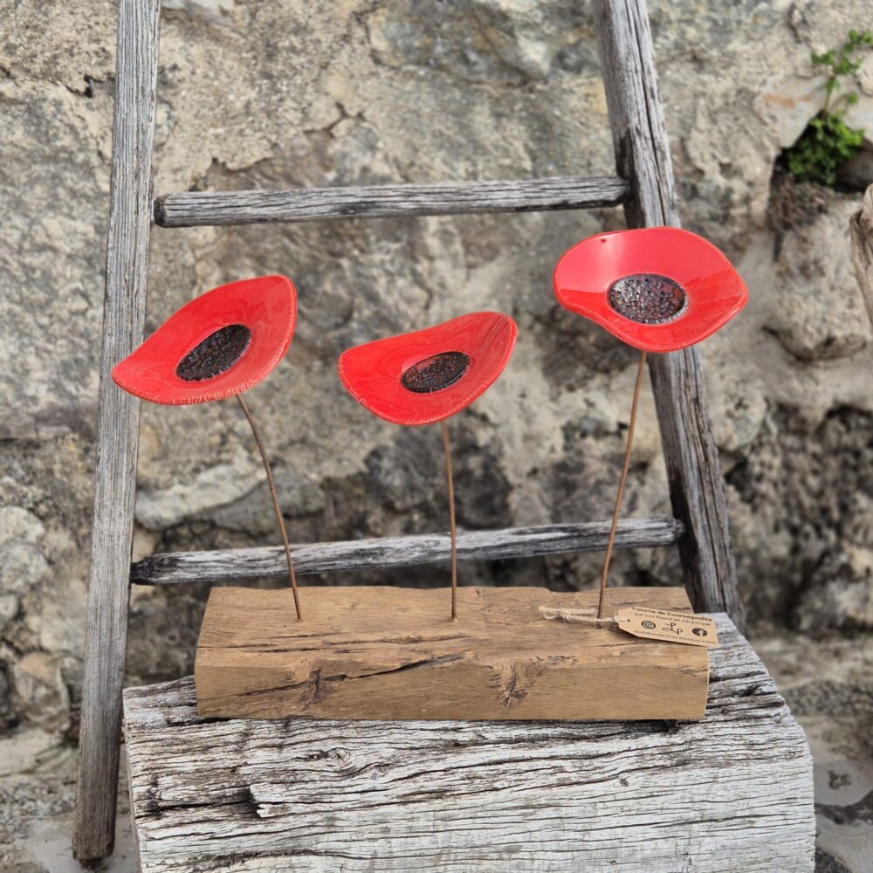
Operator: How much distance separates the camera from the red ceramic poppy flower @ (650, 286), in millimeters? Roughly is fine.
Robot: 991 millimeters
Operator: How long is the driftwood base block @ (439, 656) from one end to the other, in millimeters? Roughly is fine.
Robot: 287 millimeters
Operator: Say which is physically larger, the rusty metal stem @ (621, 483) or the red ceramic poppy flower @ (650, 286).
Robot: the rusty metal stem
